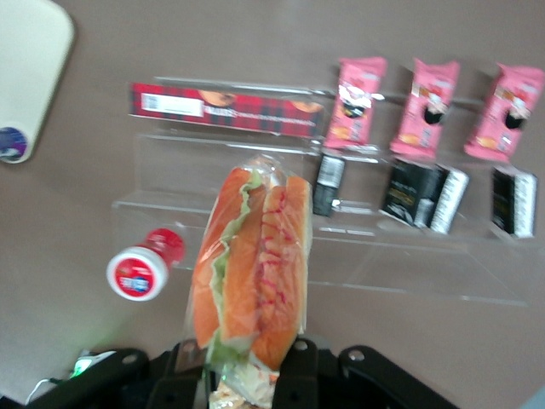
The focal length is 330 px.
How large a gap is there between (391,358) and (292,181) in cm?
55.0

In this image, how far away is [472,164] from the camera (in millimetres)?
499

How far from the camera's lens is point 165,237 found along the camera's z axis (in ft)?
1.27

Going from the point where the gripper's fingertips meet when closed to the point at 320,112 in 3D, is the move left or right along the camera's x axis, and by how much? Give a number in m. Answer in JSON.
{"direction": "right", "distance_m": 0.063}

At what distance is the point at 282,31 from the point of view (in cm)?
47.6

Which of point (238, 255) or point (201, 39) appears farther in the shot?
point (201, 39)

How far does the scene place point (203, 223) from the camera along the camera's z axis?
40.5 centimetres

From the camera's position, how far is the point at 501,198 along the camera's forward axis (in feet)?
1.29

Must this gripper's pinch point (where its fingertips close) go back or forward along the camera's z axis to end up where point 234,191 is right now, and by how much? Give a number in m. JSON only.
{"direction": "forward", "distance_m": 0.025}

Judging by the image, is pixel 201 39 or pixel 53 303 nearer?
pixel 201 39

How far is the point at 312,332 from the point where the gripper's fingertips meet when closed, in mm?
487

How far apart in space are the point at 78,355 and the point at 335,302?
20.67 inches

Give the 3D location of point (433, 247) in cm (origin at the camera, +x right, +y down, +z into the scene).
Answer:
(26.0, 7.0, 53.8)

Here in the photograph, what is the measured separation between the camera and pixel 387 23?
18.23 inches

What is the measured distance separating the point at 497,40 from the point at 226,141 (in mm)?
414

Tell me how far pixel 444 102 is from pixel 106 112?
0.50 metres

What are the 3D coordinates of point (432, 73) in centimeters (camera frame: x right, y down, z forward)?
(20.1, -17.0, 42.0)

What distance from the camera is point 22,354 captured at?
0.66m

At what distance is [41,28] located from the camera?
0.50 meters

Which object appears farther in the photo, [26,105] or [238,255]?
[26,105]

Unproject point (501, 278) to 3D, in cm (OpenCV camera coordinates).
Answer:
(37.3, 12.1, 53.7)

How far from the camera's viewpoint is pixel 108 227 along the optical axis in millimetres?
576

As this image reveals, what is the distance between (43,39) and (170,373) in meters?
0.60

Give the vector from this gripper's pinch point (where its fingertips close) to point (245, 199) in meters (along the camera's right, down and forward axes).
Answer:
(-0.006, -0.056, 0.017)

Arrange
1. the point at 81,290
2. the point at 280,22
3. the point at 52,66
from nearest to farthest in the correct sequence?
the point at 280,22
the point at 52,66
the point at 81,290

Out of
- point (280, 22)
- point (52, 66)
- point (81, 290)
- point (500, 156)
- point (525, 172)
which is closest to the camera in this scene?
point (525, 172)

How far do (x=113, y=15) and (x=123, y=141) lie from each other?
187 millimetres
